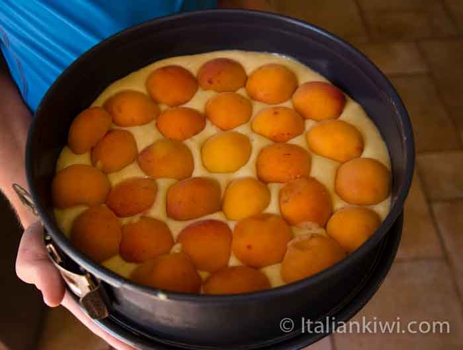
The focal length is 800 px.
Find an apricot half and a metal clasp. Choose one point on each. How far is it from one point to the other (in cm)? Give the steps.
Apricot half: at (168, 274), depth ≈ 49.7 cm
Metal clasp: at (72, 278), depth ≈ 49.9 cm
Gap in the image plane ≈ 6.0 cm
Depth gap = 49.9 - 49.7 = 0.2 cm
Distance = sqrt(gap in the image plane^2 + depth gap^2) = sqrt(6.0^2 + 0.2^2) = 6.0 cm
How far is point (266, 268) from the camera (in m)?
0.513
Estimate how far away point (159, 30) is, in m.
0.595
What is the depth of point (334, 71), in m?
0.593
